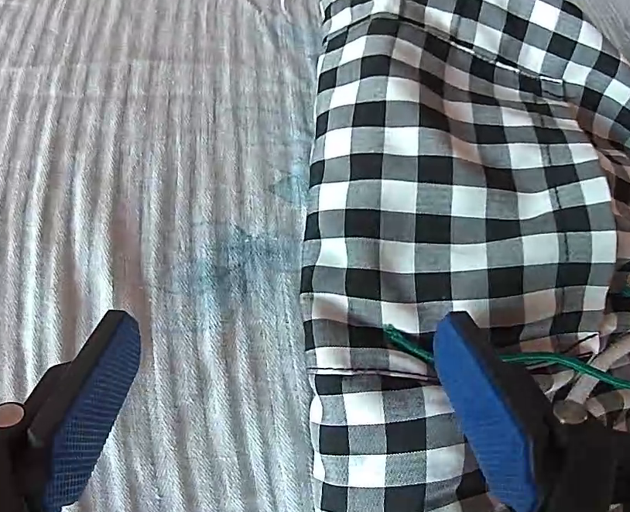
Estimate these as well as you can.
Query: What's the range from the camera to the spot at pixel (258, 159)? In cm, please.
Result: about 17.7 centimetres
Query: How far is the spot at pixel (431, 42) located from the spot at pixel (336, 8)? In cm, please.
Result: about 5.2 centimetres
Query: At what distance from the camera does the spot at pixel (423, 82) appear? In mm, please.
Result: about 151 millimetres
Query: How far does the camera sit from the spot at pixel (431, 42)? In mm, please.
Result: about 160 millimetres
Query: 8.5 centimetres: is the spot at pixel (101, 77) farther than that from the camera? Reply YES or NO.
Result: YES
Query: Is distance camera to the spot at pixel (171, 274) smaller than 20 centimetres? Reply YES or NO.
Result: YES
